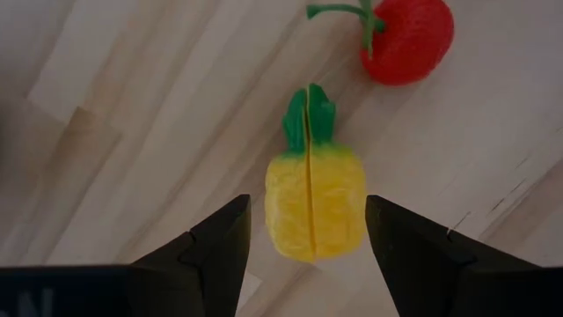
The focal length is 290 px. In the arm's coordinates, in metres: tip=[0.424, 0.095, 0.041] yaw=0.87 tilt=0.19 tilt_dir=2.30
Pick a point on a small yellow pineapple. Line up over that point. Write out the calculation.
Small yellow pineapple: pixel (314, 198)
Where the gripper would land: (307, 204)
Offset right in the image ≈ 0.002 m
Offset up in the image ≈ 0.003 m
Image right, in the arm's axes = (cos(yaw), sin(yaw)) = (cos(0.87), sin(0.87)) = (0.645, 0.764)
Image up, in the arm's axes = (-sin(yaw), cos(yaw)) = (-0.764, 0.645)
Move = offset right × image right + offset up × image up = 0.002 × (0.645, 0.764) + 0.003 × (-0.764, 0.645) = (-0.001, 0.003) m
Target = tip + move = (0.424, 0.095) + (-0.001, 0.003) = (0.423, 0.098) m
Length of the move = √((-0.001)² + 0.003²) = 0.003 m
Lined up before the move (within 0.02 m)? 0.003 < 0.02, so yes
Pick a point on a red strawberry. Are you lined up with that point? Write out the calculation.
Red strawberry: pixel (407, 40)
Where the gripper would land: (307, 204)
Offset right in the image ≈ 0.041 m
Offset up in the image ≈ 0.066 m
Image right, in the arm's axes = (cos(yaw), sin(yaw)) = (cos(0.87), sin(0.87)) = (0.645, 0.764)
Image up, in the arm's axes = (-sin(yaw), cos(yaw)) = (-0.764, 0.645)
Move = offset right × image right + offset up × image up = 0.041 × (0.645, 0.764) + 0.066 × (-0.764, 0.645) = (-0.024, 0.074) m
Target = tip + move = (0.424, 0.095) + (-0.024, 0.074) = (0.400, 0.169) m
Length of the move = √((-0.024)² + 0.074²) = 0.078 m
Lined up (within 0.02 m)? 0.078 ≥ 0.02, so no
